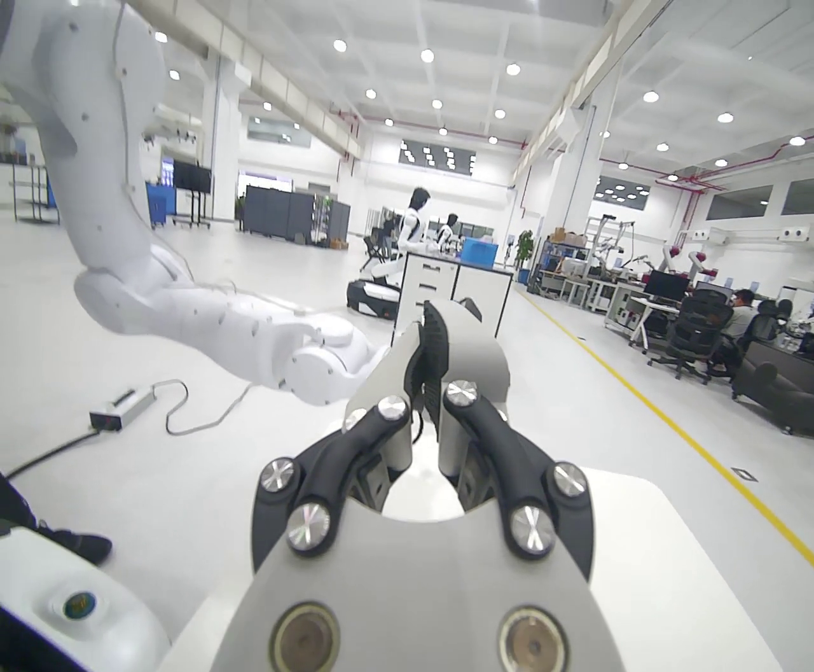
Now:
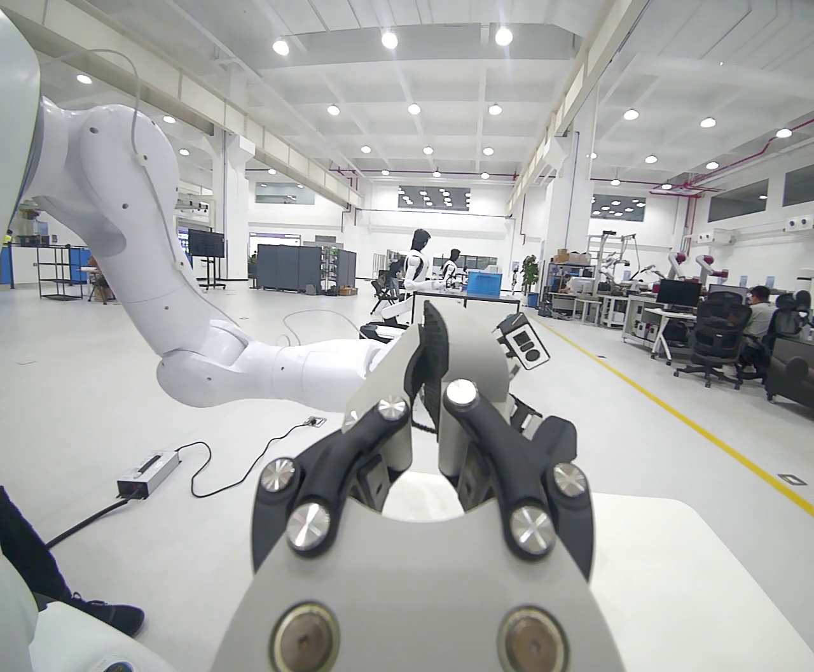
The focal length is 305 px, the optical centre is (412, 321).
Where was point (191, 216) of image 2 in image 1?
[178, 145]
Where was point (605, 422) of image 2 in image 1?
[575, 400]
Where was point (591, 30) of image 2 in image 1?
[624, 1]
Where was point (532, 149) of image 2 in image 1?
[545, 119]
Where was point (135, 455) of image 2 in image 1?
[110, 389]
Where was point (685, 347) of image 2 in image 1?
[663, 339]
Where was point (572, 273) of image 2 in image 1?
[566, 253]
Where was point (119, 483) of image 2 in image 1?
[92, 415]
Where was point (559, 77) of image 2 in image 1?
[585, 45]
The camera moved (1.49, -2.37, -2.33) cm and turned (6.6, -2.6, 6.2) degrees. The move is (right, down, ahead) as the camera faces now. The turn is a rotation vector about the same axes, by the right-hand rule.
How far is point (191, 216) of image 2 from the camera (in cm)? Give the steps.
Same point in image 1: (178, 145)
Lens distortion: too large to triangulate
Depth by eye ~ 623.1 cm
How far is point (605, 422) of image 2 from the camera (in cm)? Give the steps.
Same point in image 1: (575, 400)
Lens distortion: small
With the camera's turn undone = (575, 400) rotated by (-6.6, 2.6, -6.2) degrees = (609, 421)
Disparity in x = 609 - 605 = 4 px, too small to triangulate
Depth by eye ~ 236.4 cm
